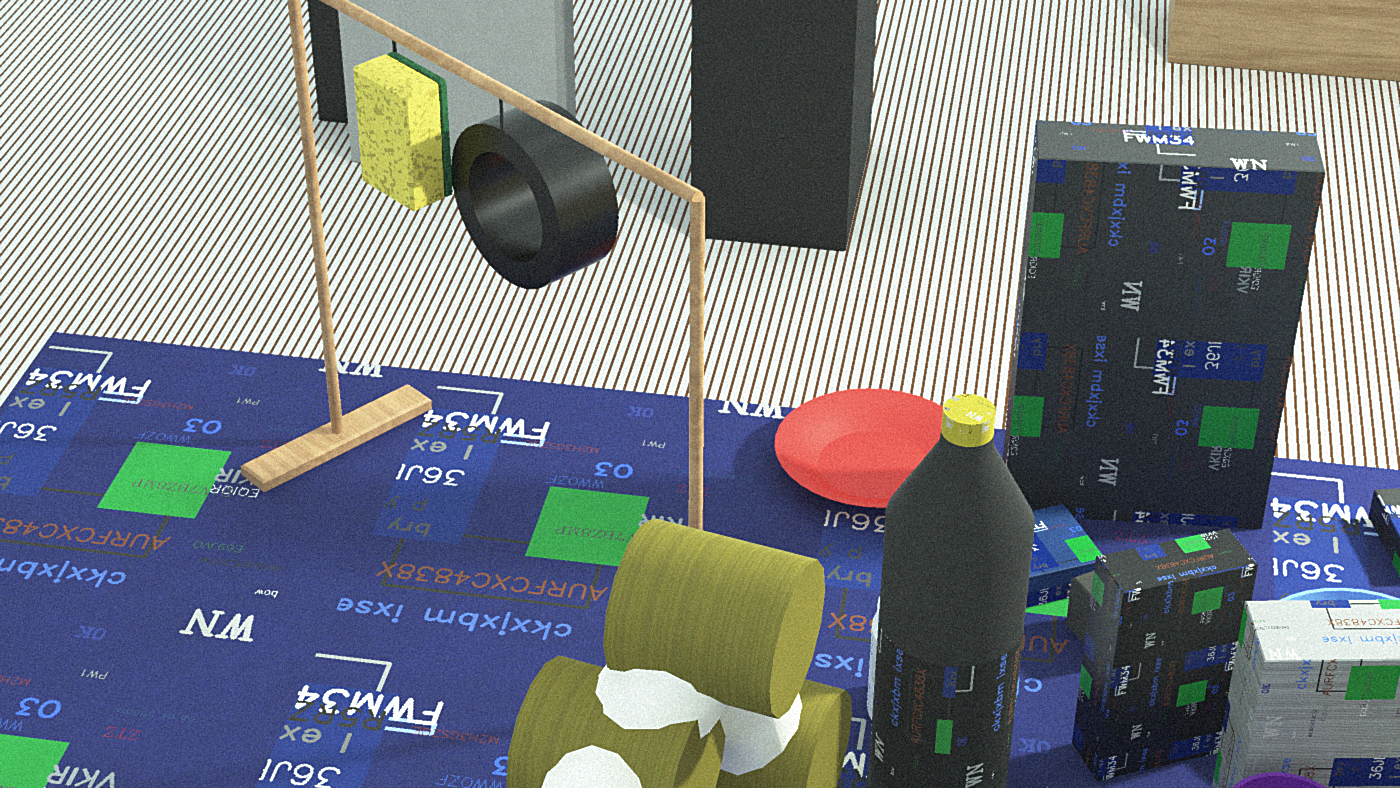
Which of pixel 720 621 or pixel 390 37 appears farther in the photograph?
pixel 390 37

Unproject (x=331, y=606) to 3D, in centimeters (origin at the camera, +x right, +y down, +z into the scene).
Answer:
(-26.2, 15.1, 169.2)

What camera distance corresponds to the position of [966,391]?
3065 millimetres

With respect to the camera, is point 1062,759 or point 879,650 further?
point 1062,759

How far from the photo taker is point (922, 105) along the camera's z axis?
12.130 feet

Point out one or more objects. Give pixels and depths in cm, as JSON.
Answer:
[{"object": "sponge", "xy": [403, 130], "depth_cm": 153.2}, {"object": "box", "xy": [1160, 652], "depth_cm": 150.1}]

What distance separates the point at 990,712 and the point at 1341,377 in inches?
70.59

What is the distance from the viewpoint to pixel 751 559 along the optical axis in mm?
1242

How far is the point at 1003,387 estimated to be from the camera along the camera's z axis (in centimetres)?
307.3

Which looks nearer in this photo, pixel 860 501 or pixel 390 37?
pixel 390 37

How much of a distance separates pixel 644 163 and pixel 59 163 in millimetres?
2323

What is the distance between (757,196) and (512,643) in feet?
5.655

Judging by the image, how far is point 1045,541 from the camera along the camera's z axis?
5.609ft

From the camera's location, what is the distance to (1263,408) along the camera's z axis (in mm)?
1707

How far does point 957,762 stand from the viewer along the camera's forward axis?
4.780 ft

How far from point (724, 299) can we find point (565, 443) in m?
1.404

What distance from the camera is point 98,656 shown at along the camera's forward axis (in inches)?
64.83

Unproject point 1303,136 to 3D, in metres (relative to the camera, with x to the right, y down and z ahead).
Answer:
(0.414, -0.177, 1.633)
